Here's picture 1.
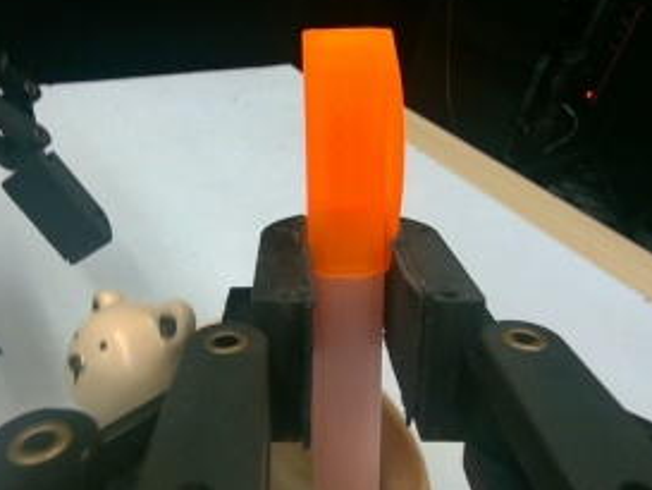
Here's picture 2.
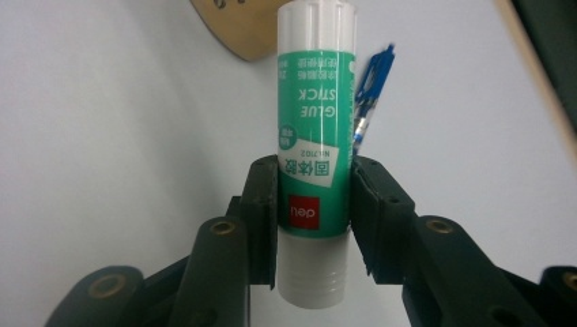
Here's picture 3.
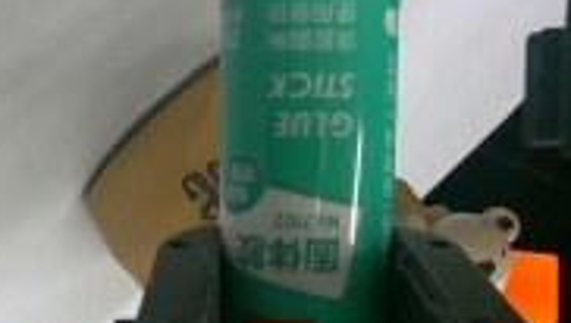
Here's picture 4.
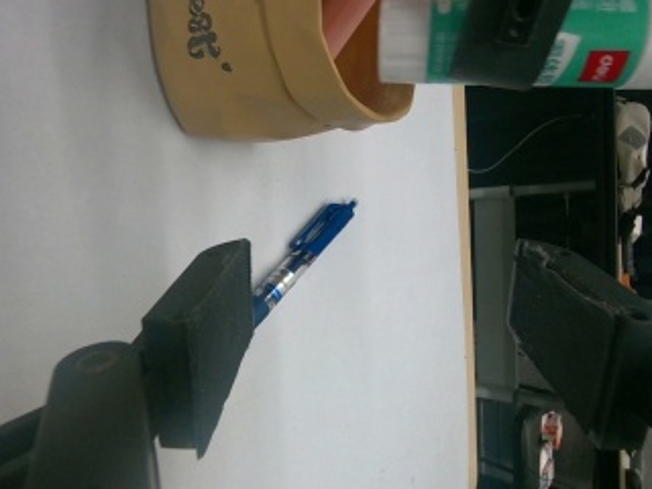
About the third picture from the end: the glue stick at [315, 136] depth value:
0.077 metres
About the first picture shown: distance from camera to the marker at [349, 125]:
0.086 metres
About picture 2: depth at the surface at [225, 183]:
0.151 metres
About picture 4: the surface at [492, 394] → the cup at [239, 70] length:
1.723 metres
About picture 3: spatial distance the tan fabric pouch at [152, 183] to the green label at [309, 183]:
0.110 metres
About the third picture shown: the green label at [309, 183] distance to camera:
0.078 metres
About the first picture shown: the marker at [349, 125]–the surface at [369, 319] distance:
0.034 metres
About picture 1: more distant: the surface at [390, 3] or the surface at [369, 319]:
the surface at [390, 3]
